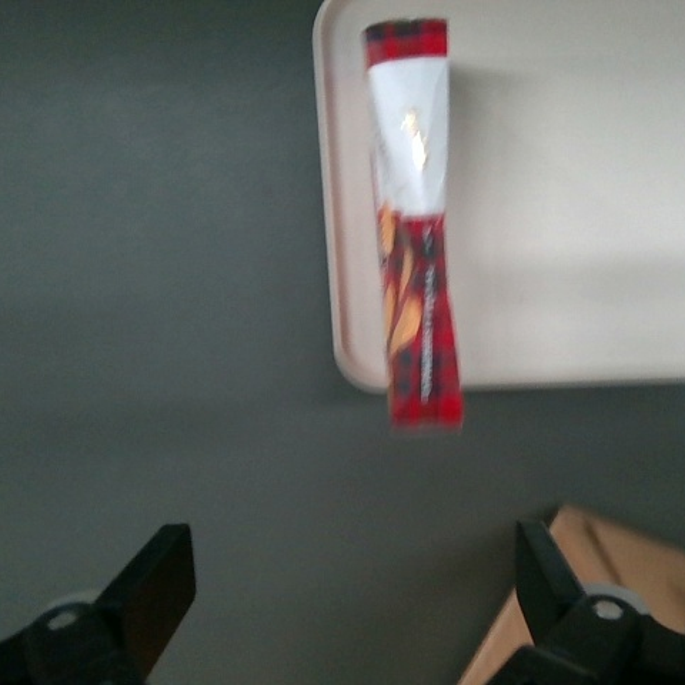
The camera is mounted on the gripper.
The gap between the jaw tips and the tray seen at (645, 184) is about 318 millimeters.
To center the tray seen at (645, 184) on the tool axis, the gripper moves 183 millimeters to the right and 127 millimeters up.
